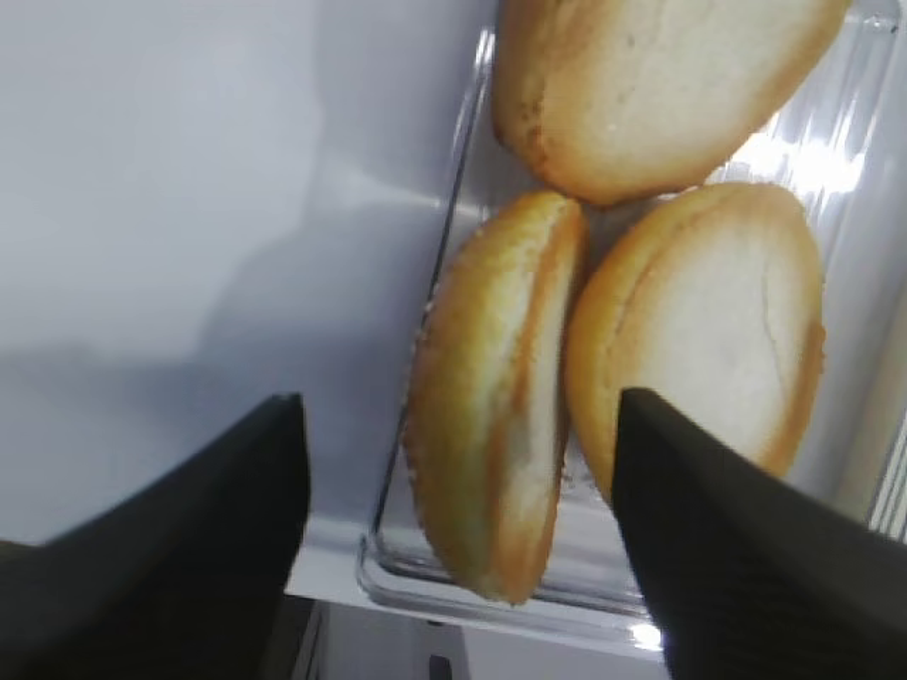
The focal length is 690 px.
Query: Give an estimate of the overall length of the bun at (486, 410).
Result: Roughly 3.1 inches
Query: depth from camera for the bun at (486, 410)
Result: Roughly 5.0 inches
